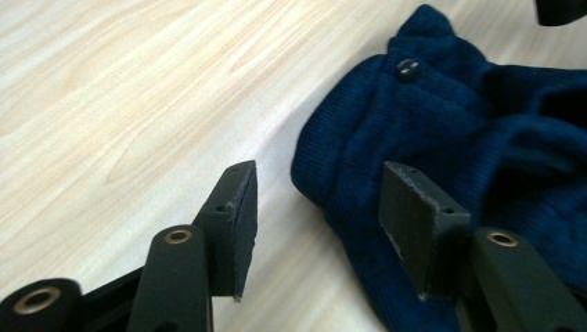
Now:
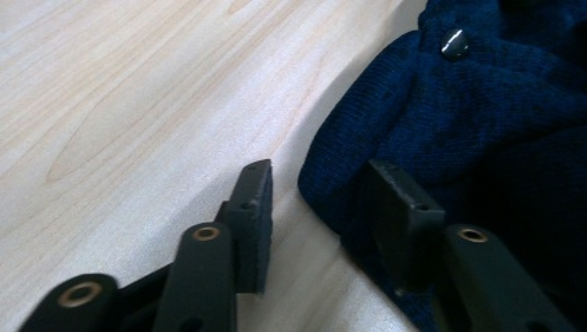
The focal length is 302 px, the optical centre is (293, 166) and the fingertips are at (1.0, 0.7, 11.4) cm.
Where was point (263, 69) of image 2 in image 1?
[252, 111]
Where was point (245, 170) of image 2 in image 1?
[228, 172]
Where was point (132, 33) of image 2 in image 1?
[164, 86]
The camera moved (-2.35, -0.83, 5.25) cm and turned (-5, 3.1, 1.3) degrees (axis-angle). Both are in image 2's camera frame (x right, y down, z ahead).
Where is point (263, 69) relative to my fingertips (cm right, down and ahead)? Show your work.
Match in image 1: (252, 111)
Lens distortion: small
Corrected for the turn = (252, 111) rotated by (5, -3.1, -1.3) degrees = (233, 84)
Shift in x = 233 - 263 = -30 px
Pixels from centre = 233 - 293 = -60 px
Depth = (focal length * move right - pixels from centre * move ahead) / shift = (302 * (-2.35) - (-60) * 5.25) / (-30) = (-709.7 - (-315)) / (-30) = -394.7 / (-30) = 13.2 cm
Right of the camera = (x - centre x) * depth / focal length = (263 - 293) * 13.2 / 302 = -1.3 cm
Down from the camera = (y - centre y) * depth / focal length = (69 - 166) * 13.2 / 302 = -4.2 cm
From the fingertips = (right, down, depth) - fingertips = (-1.3, -4.2, 13.2) - (1.0, 0.7, 11.4) = (-2.3, -4.9, 1.8) cm
Would the fingertips close on that exact spot? no
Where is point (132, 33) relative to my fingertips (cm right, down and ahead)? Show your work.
Match in image 1: (164, 86)
Lens distortion: small
Corrected for the turn = (164, 86) rotated by (5, -3.1, -1.3) degrees = (138, 58)
Shift in y = 58 - 33 = 25 px
Pixels from centre = 58 - 166 = -108 px
Depth = (focal length * move down - pixels from centre * move ahead) / shift = (302 * (-0.83) - (-108) * 5.25) / 25 = (-250.66 - (-567)) / 25 = 316.34 / 25 = 12.7 cm
Right of the camera = (x - centre x) * depth / focal length = (132 - 293) * 12.7 / 302 = -6.8 cm
Down from the camera = (y - centre y) * depth / focal length = (33 - 166) * 12.7 / 302 = -5.6 cm
From the fingertips = (right, down, depth) - fingertips = (-6.8, -5.6, 12.7) - (1.0, 0.7, 11.4) = (-7.8, -6.3, 1.3) cm
Would the fingertips close on that exact spot? no
